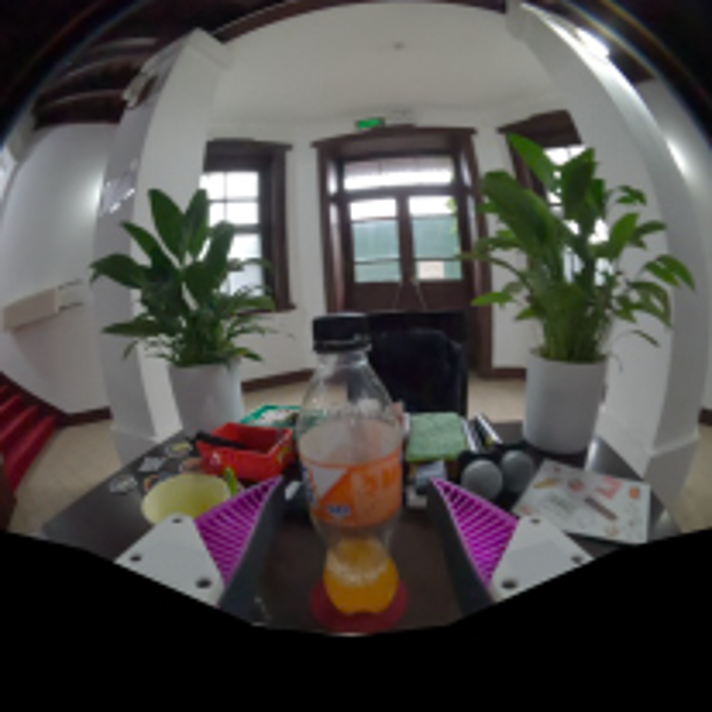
> Which of the spot at pixel (490, 486) and the yellow bowl at (187, 497) is the camera farther from?
[a] the spot at pixel (490, 486)
[b] the yellow bowl at (187, 497)
a
> Note to self: check how much farther the spot at pixel (201, 369) is from the camera than the spot at pixel (472, 455).
[a] 3.6 centimetres
[b] 6.3 centimetres
[c] 19.1 centimetres
[d] 11.0 centimetres
c
> Find the distance between the spot at pixel (431, 462) and the camera.
[a] 37.5 centimetres
[b] 54.7 centimetres
a
> How far does the camera sit from the spot at pixel (514, 173)?
[a] 181.3 centimetres
[b] 373.1 centimetres
[c] 535.2 centimetres
[d] 260.1 centimetres
b
> From the camera, how far is the spot at pixel (576, 197)?
[a] 34.6 centimetres
[b] 17.2 centimetres
[c] 8.5 centimetres
[d] 4.2 centimetres
a
> distance camera the spot at pixel (448, 455)
[a] 19.5 centimetres
[b] 10.1 centimetres
[c] 5.2 centimetres
[d] 37.7 centimetres
d
